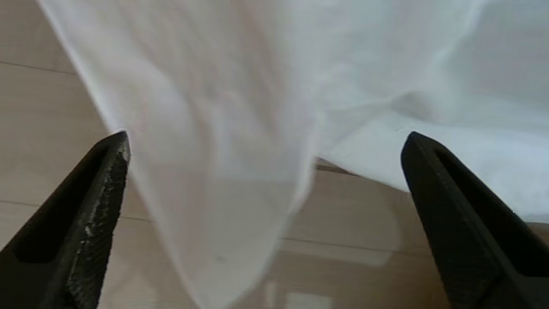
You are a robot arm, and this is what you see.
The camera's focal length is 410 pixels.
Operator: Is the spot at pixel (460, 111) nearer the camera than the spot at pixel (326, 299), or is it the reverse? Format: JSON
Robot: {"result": "spot at pixel (460, 111)"}
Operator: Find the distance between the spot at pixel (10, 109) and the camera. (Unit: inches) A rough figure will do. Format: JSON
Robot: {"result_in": 21}
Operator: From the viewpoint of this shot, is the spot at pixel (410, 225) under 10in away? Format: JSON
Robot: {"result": false}
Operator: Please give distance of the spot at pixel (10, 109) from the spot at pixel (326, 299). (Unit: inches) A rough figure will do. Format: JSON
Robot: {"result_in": 21}
